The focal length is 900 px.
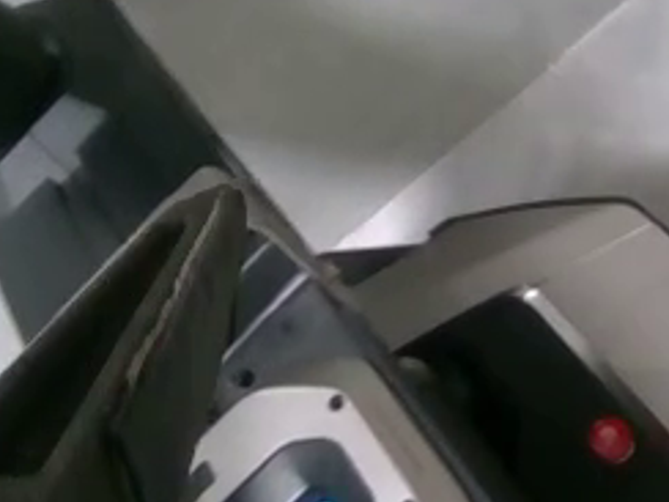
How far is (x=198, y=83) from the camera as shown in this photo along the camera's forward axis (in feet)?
3.029

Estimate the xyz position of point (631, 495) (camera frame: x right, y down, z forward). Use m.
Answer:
(0.255, 0.211, 0.739)

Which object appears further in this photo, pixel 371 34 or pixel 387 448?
pixel 371 34

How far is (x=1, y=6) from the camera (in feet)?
2.413

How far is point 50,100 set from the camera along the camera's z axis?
76.9 centimetres

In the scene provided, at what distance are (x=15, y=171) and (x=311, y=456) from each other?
13.67 inches

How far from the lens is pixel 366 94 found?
1015 mm

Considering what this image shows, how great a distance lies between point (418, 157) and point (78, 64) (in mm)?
480

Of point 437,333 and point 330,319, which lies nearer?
point 330,319

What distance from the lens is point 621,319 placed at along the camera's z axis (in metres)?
0.794

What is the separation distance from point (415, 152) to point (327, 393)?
0.578 meters

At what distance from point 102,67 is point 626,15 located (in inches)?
23.82

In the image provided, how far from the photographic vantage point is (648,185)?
96.6 cm

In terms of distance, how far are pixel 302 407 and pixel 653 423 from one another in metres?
0.329

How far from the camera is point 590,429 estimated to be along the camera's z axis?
775 mm

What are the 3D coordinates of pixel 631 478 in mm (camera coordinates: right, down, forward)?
(255, 198, 742)

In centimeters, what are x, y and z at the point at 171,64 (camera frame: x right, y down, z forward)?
(-14.9, -17.7, 89.5)

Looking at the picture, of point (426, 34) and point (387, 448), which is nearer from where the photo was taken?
point (387, 448)

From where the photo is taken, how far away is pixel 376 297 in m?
0.890

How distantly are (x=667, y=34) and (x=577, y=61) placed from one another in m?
0.120

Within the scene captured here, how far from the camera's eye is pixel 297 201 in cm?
111.7
